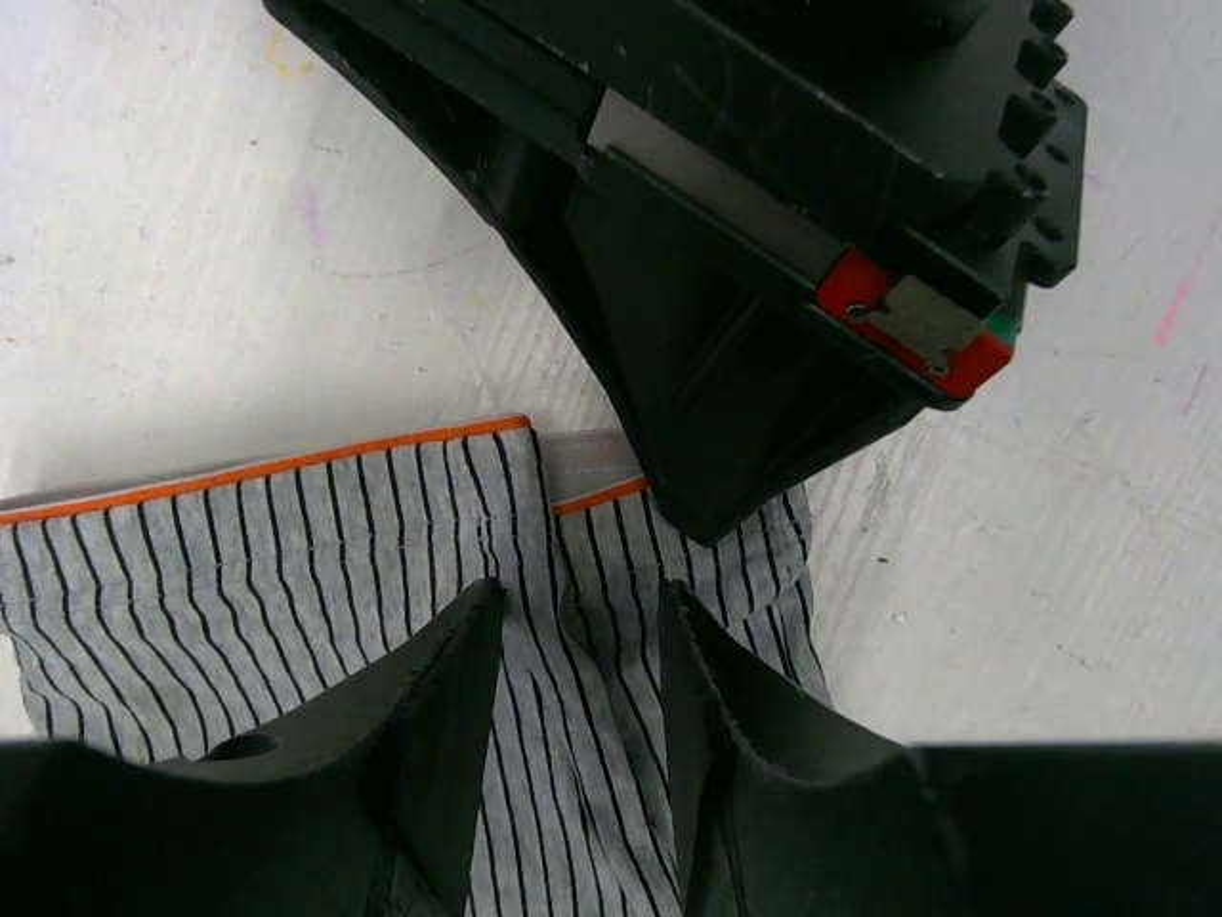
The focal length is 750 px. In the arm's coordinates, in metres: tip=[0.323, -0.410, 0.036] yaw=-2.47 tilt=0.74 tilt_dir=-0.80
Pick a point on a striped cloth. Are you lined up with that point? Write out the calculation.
Striped cloth: at (176, 612)
Going straight down, the gripper lands at: (590, 570)
Offset right in the image ≈ -0.089 m
Offset up in the image ≈ -0.009 m
Image right, in the arm's axes = (cos(yaw), sin(yaw)) = (cos(-2.47), sin(-2.47)) = (-0.783, -0.622)
Image up, in the arm's axes = (-sin(yaw), cos(yaw)) = (0.622, -0.783)
Move = offset right * image right + offset up * image up = -0.089 * (-0.783, -0.622) + (-0.009) * (0.622, -0.783) = (0.064, 0.062) m
Goal = tip + move = (0.323, -0.410) + (0.064, 0.062) = (0.387, -0.348) m
Distance to move = sqrt(0.064^2 + 0.062^2) = 0.089 m
Lined up (within 0.02 m)? 0.089 >= 0.02, so no
